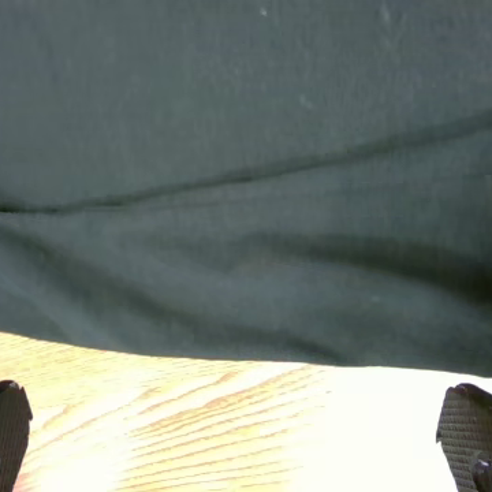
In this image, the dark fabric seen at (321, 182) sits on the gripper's right.
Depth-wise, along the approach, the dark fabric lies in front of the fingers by 148 mm.
